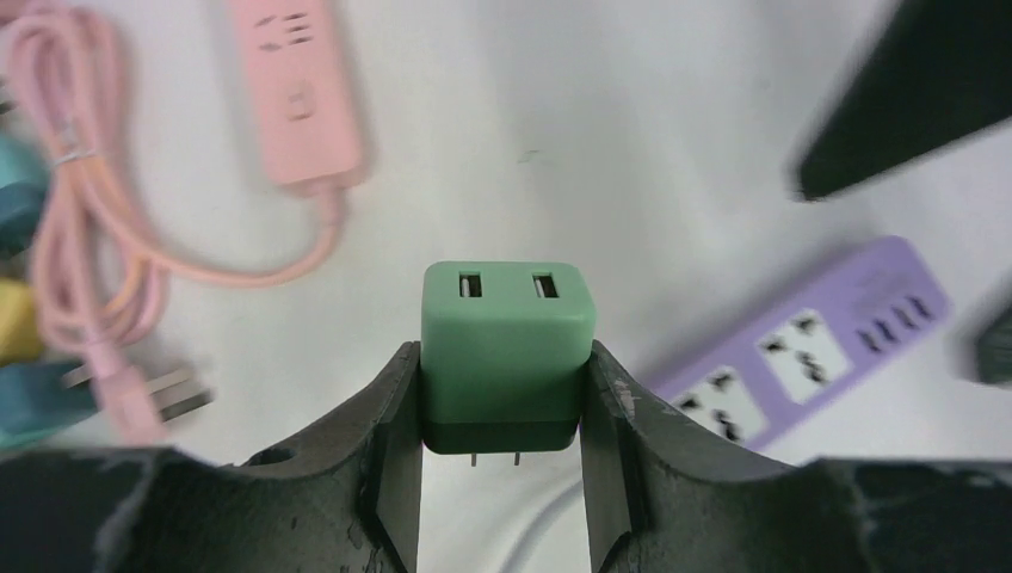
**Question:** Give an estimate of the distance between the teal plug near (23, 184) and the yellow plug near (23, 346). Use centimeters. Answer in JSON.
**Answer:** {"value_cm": 7.2}

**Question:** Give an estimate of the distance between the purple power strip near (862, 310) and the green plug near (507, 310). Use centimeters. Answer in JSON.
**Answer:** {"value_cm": 20.9}

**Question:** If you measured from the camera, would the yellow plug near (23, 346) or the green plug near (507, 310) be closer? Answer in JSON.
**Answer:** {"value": "green plug"}

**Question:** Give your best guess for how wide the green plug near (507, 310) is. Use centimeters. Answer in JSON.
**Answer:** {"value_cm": 3.8}

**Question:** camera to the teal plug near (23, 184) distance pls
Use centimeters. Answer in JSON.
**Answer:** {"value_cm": 22.8}

